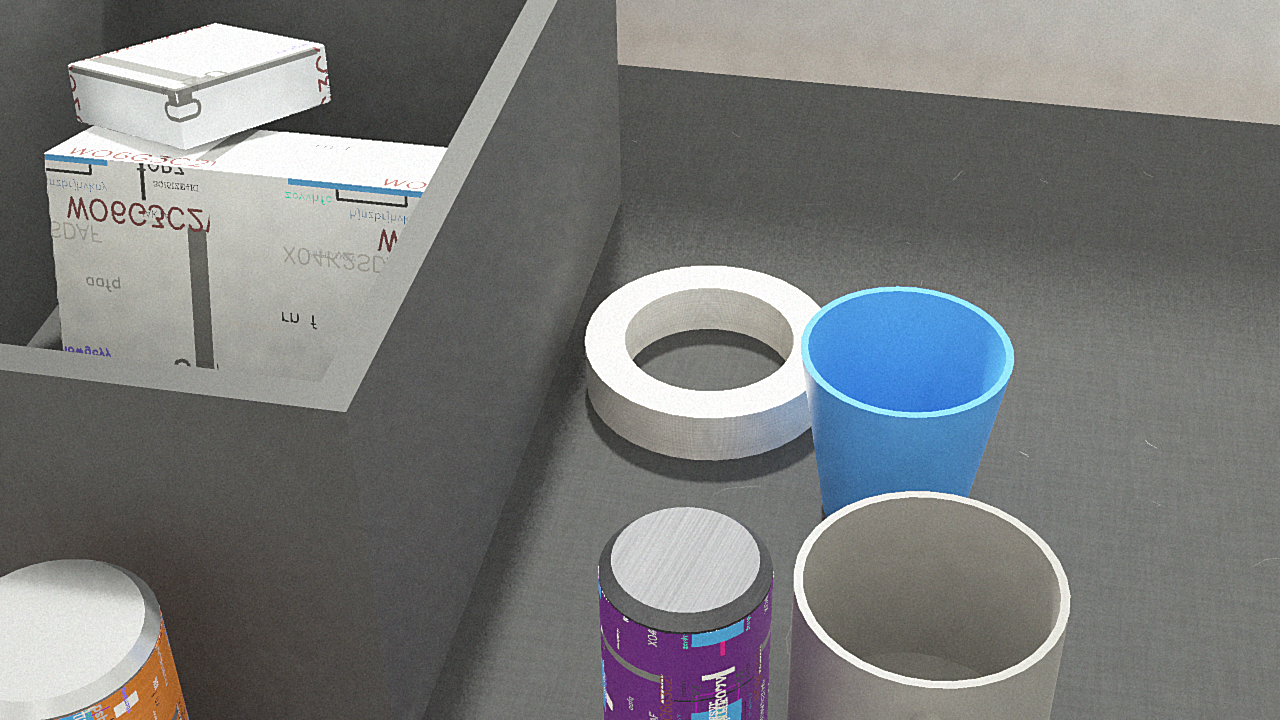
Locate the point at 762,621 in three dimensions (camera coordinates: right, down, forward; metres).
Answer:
(0.037, 0.078, 0.543)

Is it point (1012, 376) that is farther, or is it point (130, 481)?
point (1012, 376)

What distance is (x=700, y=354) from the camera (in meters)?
0.839

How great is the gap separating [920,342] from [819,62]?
0.395 metres

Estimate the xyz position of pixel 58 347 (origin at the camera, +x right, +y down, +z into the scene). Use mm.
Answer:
(-272, -6, 846)

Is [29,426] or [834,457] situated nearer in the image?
[29,426]

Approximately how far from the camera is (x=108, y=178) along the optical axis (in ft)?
2.543

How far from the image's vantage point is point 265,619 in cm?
61.3

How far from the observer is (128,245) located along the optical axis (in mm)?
786

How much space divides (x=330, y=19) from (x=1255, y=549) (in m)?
0.499

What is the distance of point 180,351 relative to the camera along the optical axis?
801 millimetres

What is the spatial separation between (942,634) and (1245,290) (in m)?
0.297

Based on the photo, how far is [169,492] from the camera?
1.915 ft

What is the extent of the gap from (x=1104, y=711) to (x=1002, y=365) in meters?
0.137

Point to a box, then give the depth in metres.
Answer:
[225, 244], 0.776 metres

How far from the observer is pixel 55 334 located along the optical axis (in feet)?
2.803

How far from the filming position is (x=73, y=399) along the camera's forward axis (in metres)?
0.566

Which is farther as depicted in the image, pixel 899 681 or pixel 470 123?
pixel 470 123
